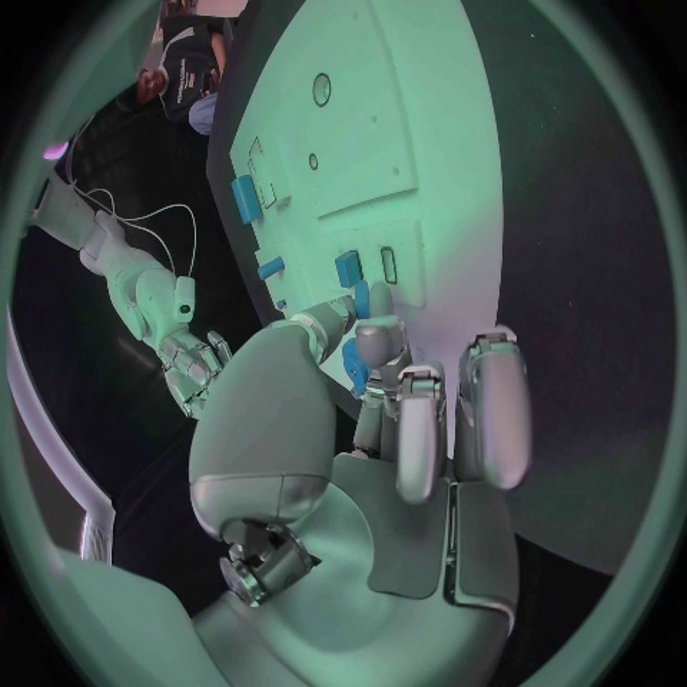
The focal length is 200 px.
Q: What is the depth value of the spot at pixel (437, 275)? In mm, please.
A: approx. 125 millimetres
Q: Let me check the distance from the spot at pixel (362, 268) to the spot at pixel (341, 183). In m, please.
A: approx. 0.060 metres
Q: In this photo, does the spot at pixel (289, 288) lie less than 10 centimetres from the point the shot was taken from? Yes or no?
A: no
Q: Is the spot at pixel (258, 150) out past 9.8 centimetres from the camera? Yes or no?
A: yes
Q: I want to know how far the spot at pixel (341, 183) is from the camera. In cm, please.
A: approx. 13.5 centimetres
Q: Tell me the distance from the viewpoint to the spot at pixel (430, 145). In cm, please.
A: approx. 8.4 centimetres
